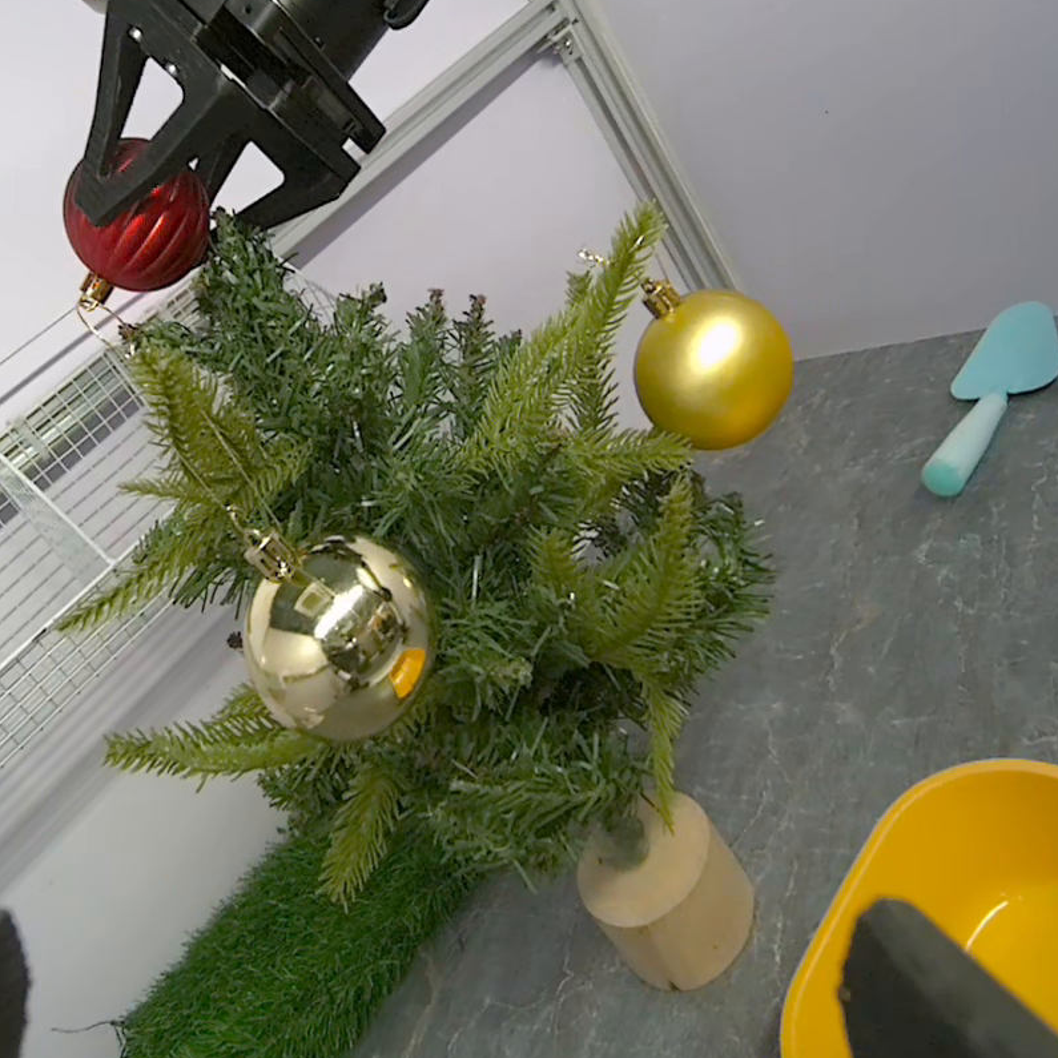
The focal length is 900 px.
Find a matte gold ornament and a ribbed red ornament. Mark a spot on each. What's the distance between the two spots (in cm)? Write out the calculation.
Matte gold ornament: at (337, 616), depth ~ 25.4 cm
Ribbed red ornament: at (151, 245), depth ~ 35.0 cm
Difference in the image plane ~ 14.4 cm
Depth difference = 35.0 - 25.4 = 9.6 cm
Distance = sqrt(difference in the image plane**2 + depth difference**2) = sqrt(14.4**2 + 9.6**2) = 17.3 cm
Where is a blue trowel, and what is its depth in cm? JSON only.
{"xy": [1020, 362], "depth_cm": 64.3}
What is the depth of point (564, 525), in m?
0.337
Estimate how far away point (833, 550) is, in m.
0.626
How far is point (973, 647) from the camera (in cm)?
49.3
